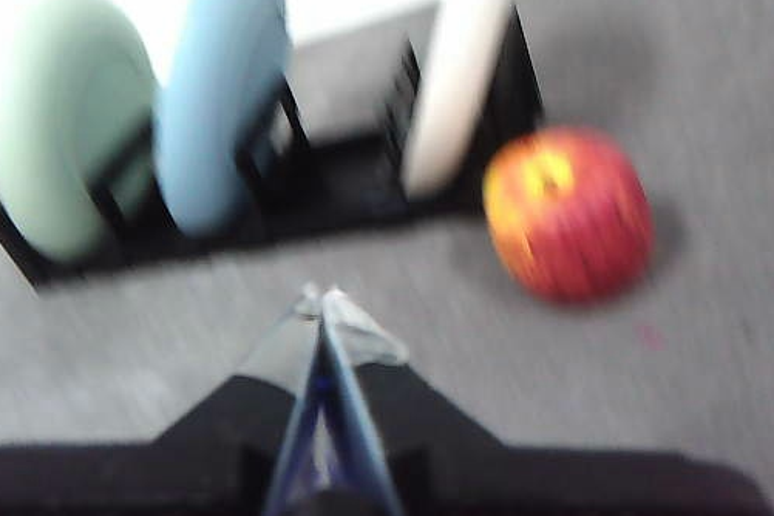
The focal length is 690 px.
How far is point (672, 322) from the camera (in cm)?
31.2
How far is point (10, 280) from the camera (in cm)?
61.5
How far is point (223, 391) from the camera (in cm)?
9.2
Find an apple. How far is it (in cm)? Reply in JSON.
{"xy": [566, 204], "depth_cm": 32.1}
